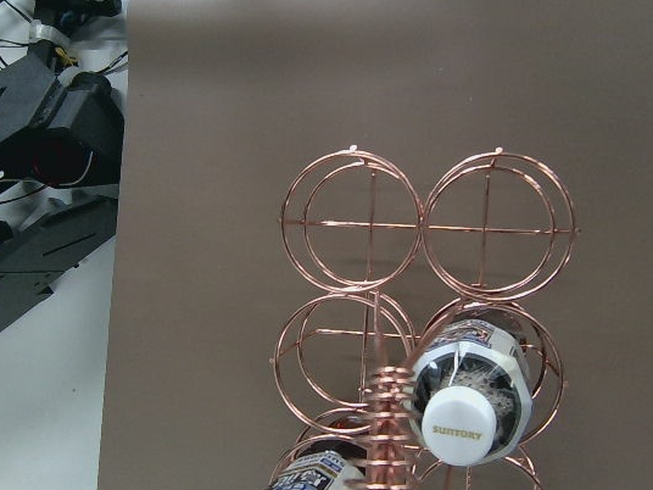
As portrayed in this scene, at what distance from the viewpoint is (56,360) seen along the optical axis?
0.631 metres

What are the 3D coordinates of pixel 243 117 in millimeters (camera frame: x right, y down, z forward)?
(-76, -115, 517)

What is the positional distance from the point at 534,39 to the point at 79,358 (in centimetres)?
56.1

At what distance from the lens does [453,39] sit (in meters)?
0.499

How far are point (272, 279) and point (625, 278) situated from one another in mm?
303

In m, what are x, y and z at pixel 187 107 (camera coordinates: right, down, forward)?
(-0.127, -0.125, 0.523)

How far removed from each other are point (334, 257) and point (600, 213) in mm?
230

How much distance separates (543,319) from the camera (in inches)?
18.87

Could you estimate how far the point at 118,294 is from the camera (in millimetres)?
523

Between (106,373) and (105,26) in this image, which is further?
(105,26)

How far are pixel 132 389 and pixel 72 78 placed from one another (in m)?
0.334

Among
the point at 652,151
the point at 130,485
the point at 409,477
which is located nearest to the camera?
the point at 409,477

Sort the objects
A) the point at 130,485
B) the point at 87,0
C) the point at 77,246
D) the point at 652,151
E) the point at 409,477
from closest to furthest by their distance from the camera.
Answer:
the point at 409,477 → the point at 652,151 → the point at 130,485 → the point at 77,246 → the point at 87,0

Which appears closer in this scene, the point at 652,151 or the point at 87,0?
the point at 652,151

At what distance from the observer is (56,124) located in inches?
19.52

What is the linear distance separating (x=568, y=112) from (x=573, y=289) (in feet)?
0.497

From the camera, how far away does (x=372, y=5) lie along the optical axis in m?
0.509

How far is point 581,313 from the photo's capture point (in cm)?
47.6

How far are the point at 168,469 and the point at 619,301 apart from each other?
16.60 inches

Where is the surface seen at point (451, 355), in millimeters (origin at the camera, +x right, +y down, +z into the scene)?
(65, 57, 291)

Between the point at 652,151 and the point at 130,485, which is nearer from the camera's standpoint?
the point at 652,151

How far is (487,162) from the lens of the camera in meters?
0.490

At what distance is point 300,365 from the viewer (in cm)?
50.0
